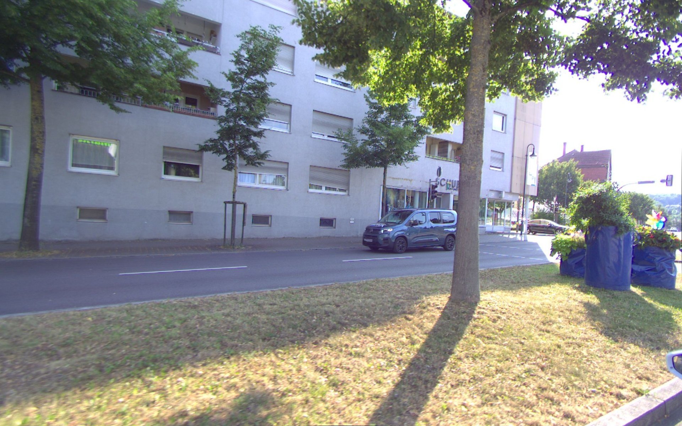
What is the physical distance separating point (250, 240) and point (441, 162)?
13617 mm

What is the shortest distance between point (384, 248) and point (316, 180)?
5800mm

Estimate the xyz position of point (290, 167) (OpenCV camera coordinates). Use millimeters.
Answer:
(-2656, -2334, 17451)

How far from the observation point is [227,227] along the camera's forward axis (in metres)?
16.0

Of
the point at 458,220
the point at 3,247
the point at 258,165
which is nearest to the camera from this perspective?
the point at 458,220

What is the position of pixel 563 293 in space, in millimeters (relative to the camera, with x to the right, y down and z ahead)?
(3898, 1325, 6200)

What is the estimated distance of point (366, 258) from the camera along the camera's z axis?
1109 centimetres

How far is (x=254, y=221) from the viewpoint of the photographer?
16763 mm

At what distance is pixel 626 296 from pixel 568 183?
4498 cm

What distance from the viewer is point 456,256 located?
5.24 meters

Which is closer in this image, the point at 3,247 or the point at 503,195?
the point at 3,247

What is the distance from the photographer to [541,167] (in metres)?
48.5

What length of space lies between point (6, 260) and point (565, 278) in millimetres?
13835

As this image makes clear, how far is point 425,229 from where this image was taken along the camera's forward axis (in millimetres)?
14793

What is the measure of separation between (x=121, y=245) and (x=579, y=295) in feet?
44.7

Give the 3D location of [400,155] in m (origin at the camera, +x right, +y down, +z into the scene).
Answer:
(3.01, -3.07, 18.51)

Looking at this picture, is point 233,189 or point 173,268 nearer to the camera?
point 173,268

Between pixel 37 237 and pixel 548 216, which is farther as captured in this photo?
pixel 548 216

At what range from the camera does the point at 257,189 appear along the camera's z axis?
54.6ft

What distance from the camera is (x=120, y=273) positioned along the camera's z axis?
7.75m

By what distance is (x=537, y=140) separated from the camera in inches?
1122

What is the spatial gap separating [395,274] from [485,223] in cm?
2129

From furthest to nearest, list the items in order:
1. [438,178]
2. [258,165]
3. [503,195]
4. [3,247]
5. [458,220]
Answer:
[503,195] > [438,178] > [258,165] > [3,247] > [458,220]
